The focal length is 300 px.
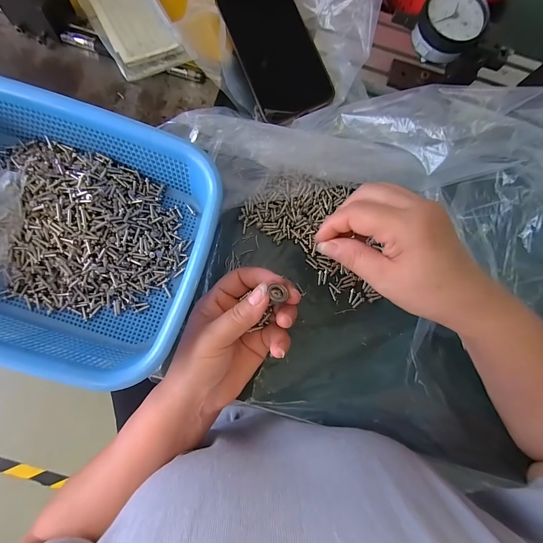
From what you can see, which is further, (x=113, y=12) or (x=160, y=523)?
(x=113, y=12)

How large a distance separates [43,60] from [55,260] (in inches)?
8.42

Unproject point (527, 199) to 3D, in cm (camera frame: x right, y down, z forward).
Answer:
(21.4, -6.1, 27.3)

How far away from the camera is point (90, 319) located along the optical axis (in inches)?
10.67

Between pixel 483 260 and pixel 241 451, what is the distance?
28.7 centimetres

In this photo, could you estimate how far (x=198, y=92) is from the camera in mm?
310

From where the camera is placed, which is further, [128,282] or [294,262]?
[294,262]

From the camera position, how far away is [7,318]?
0.250 meters

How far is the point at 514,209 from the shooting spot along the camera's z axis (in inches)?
10.98

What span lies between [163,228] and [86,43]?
8.36 inches

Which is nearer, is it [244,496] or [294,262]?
[244,496]

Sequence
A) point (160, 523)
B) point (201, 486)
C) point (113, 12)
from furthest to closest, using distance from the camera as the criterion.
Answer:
point (113, 12)
point (201, 486)
point (160, 523)

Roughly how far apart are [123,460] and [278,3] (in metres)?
0.474

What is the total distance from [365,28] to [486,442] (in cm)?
42.0

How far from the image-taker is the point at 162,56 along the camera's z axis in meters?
0.289

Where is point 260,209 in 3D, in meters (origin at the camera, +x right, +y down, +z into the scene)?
(-0.013, -0.064, 0.312)

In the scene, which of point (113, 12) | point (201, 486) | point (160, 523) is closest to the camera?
point (160, 523)

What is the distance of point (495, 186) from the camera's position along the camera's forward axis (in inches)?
11.20

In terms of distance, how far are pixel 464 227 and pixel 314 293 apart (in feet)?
0.547

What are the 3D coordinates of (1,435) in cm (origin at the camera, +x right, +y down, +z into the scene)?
(-88.0, 53.6, 88.2)

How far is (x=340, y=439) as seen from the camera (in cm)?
23.9

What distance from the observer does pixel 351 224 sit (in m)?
0.231

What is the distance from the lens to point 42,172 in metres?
0.258
